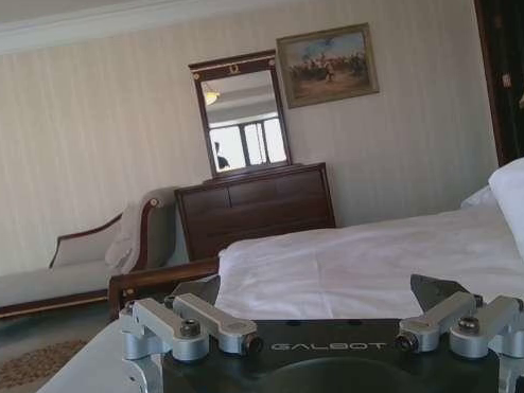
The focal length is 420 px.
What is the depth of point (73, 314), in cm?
337.4
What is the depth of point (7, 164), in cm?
359.6
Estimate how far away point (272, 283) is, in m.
1.070
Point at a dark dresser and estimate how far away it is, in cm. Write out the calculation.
Position in the image: (224, 211)
Endpoints: (182, 224), (329, 194)
Size in pixels = sqrt((329 - 182)^2 + (224 - 194)^2) = 150 px
Physical size ≈ 113.9 cm
Distance from the camera = focal length * physical size / size in pixels = 420 * 113.9 / 150 = 318.9 cm
